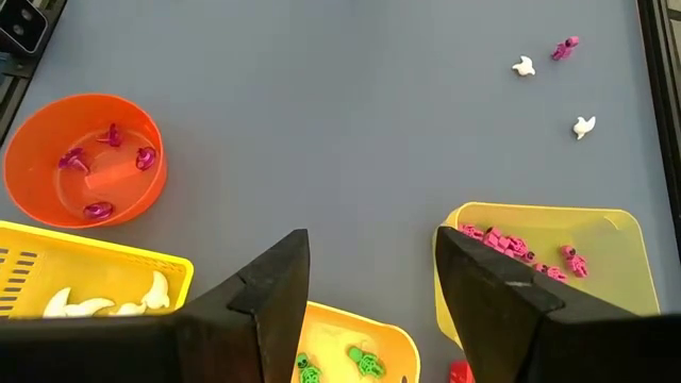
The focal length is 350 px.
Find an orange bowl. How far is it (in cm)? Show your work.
Location: (53, 192)
Edges: (77, 94), (91, 227)
Apparent size = √((91 − 77)² + (227 − 94)²) = 134 px
Real size ≈ 11.5 cm
Depth = focal length × real size / apparent size = 350 × 11.5 / 134 = 30.0 cm
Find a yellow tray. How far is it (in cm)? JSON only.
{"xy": [336, 330], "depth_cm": 31.3}
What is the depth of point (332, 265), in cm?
33.1
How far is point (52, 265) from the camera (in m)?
0.293
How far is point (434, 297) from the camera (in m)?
0.337
